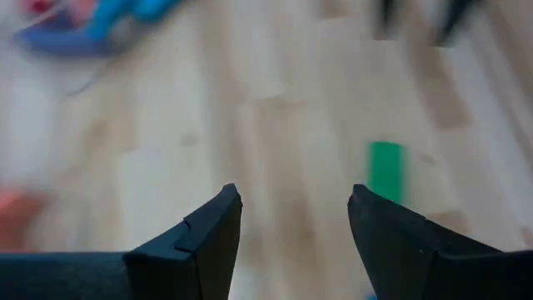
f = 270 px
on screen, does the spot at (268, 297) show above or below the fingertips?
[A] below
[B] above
[A]
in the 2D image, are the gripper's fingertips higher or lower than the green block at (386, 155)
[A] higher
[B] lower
[B]
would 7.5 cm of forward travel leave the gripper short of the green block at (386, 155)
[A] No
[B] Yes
[B]
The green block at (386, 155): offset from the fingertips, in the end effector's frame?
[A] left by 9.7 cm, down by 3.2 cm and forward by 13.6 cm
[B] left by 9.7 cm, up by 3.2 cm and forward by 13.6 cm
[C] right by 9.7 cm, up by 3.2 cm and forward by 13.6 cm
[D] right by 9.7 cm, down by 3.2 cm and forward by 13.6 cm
[D]
